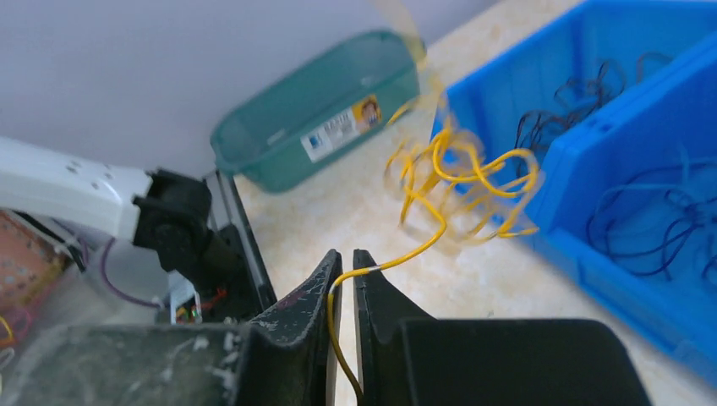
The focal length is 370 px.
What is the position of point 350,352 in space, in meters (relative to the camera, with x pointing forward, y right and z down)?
(0.335, -0.008, 0.135)

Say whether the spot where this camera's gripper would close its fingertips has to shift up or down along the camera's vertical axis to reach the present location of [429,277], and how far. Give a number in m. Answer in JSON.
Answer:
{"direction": "down", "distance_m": 0.049}

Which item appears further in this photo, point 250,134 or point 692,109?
point 250,134

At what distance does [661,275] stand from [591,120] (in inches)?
5.06

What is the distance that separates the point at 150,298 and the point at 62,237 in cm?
28.2

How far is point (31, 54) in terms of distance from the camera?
1.726ft

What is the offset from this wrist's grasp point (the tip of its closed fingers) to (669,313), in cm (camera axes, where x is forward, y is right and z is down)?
(5.8, 18.2, 4.1)

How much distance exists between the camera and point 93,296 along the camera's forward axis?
1.871 feet

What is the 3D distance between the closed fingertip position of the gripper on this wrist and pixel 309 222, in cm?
34.9

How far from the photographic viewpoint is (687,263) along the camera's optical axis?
26.7 cm

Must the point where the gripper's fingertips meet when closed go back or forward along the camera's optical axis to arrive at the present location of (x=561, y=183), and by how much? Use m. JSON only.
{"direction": "forward", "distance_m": 0.106}

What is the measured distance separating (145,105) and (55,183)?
0.322 m

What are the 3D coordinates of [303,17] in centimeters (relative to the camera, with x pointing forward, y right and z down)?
(65.6, -9.9, -34.0)

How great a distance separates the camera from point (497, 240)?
0.353 meters

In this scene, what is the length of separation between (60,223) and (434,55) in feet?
2.435

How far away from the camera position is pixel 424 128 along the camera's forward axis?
538 millimetres

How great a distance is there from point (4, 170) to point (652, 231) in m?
0.560

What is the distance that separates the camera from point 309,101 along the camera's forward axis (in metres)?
0.703

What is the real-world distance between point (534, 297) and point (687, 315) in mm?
107

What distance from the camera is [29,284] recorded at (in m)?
0.631

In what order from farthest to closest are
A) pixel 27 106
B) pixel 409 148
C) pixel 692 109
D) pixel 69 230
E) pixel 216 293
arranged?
pixel 69 230, pixel 27 106, pixel 409 148, pixel 216 293, pixel 692 109

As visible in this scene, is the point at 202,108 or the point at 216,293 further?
the point at 202,108

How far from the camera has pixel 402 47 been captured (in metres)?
0.607

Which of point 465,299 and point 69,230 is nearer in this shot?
point 465,299

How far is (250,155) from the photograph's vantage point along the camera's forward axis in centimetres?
68.2

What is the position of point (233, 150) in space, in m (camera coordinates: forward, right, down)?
(0.648, -0.222, -0.097)

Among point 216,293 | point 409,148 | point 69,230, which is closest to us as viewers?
point 216,293
